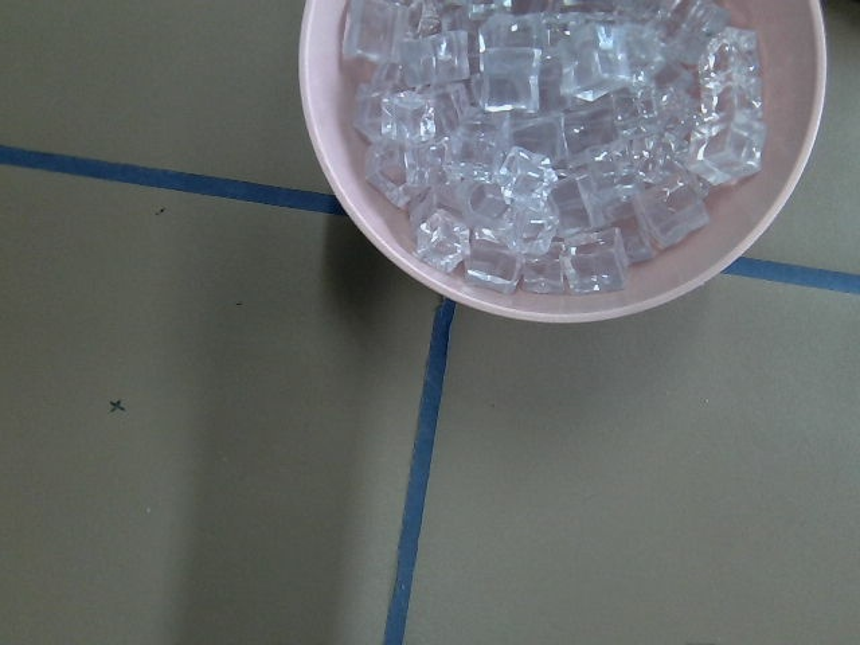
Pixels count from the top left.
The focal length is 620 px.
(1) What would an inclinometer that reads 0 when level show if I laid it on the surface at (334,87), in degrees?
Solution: roughly 73°
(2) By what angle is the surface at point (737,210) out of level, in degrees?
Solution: roughly 76°
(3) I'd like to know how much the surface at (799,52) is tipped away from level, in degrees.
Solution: roughly 58°
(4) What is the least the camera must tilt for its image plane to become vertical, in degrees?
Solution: roughly 89°
